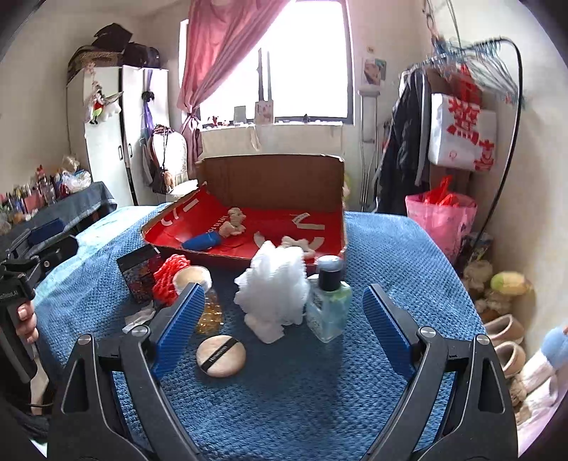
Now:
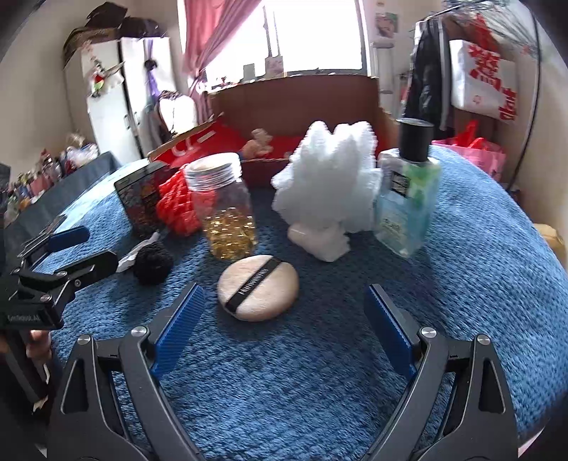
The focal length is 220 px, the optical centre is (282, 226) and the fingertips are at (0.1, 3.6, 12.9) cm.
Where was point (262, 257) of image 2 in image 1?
[225, 337]
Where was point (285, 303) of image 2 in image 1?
[236, 369]
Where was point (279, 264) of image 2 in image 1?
[235, 344]
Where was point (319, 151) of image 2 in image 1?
[264, 272]
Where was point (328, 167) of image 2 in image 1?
[271, 283]
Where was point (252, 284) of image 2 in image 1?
[217, 356]
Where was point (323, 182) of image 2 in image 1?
[267, 292]
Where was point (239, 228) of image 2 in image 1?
[211, 314]
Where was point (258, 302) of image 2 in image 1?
[220, 367]
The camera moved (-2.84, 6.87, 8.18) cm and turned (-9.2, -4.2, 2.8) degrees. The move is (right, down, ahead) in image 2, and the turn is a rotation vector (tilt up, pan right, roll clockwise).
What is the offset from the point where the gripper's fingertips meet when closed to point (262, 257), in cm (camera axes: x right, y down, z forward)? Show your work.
In image 1: (225, 337)
Lens distortion: too large to triangulate
Depth by eye ~ 16.1 cm
Right of the camera = (x - centre x) * depth / focal length = (262 - 282) * 16.1 / 220 = -1.5 cm
Down from the camera = (y - centre y) * depth / focal length = (257 - 226) * 16.1 / 220 = 2.3 cm
Offset = (right, down, depth) - fingertips = (-1.5, 2.3, 16.1) - (0.1, 3.6, 12.9) = (-1.6, -1.3, 3.2) cm
Between the fingers? no
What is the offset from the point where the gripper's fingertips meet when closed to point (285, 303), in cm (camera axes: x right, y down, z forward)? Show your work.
In image 1: (236, 369)
Lens distortion: too large to triangulate
Depth by eye ~ 12.8 cm
Right of the camera ~ 0.2 cm
Down from the camera ~ 4.7 cm
Offset = (right, down, depth) - fingertips = (0.2, 4.7, 12.8) - (0.1, 3.6, 12.9) = (0.1, 1.1, -0.1) cm
Between the fingers? yes
